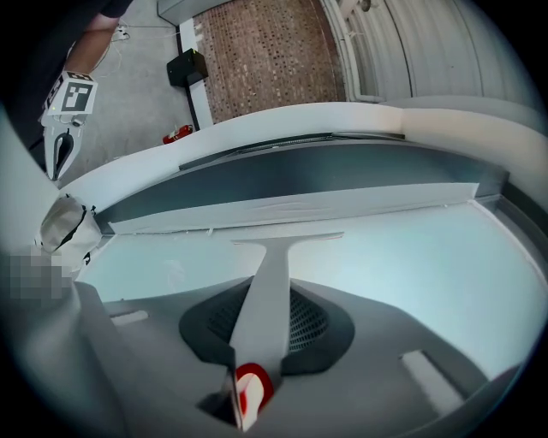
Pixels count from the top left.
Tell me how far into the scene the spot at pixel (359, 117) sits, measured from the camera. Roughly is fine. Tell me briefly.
Along the camera's viewing axis, the spot at pixel (359, 117) is 82 centimetres out.
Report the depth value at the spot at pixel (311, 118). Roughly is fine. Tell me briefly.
The camera is separated from the spot at pixel (311, 118) by 88 centimetres.
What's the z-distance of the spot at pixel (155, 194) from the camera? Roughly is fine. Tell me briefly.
Relative to the camera, the spot at pixel (155, 194) sits at a depth of 22 centimetres.
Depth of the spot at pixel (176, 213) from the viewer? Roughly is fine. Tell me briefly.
From where the picture was taken, the spot at pixel (176, 213) is about 24 centimetres away.
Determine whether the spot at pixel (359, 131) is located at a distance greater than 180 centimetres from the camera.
No.
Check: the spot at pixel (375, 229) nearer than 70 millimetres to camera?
No.
